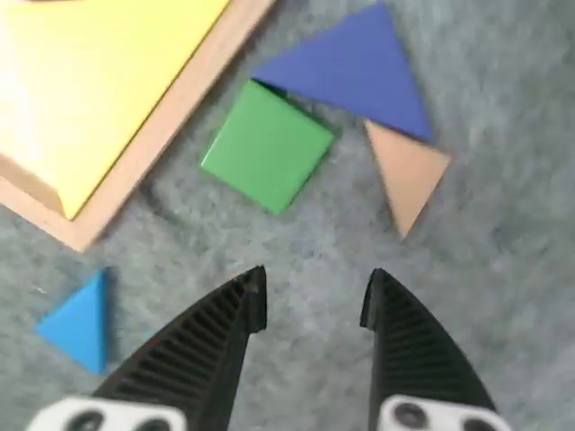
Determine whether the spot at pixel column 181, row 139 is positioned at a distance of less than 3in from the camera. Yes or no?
no
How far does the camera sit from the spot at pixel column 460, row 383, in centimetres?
8.3cm
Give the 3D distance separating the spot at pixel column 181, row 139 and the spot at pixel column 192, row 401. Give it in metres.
0.097m
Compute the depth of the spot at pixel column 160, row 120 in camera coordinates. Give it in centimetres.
13.9cm
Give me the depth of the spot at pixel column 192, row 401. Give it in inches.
3.1in
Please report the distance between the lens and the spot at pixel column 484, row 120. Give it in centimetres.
15.3cm
